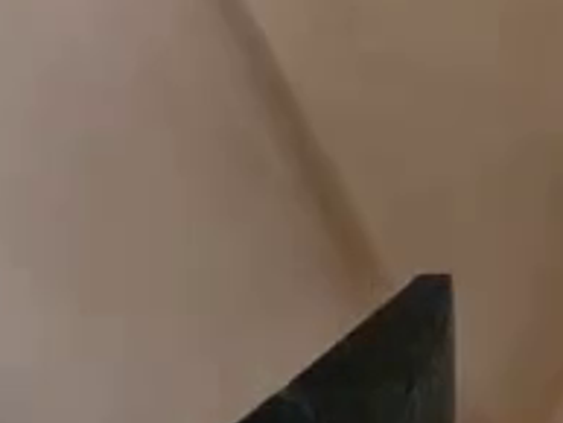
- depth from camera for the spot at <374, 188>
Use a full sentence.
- From where the picture was taken, the spot at <374, 188> is about 5 inches away.
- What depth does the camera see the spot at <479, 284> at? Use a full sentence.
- The distance between the camera and the spot at <479, 284> comes out to 5 inches.
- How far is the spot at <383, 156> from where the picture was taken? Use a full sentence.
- Relative to the camera, the spot at <383, 156> sits at a depth of 5 inches.
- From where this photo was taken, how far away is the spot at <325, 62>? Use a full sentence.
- From the viewpoint of this photo, the spot at <325, 62> is 5 inches away.
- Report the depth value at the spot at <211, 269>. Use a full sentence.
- The spot at <211, 269> lies at roughly 5 inches from the camera.
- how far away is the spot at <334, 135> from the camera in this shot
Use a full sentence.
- The depth of the spot at <334, 135> is 5 inches.
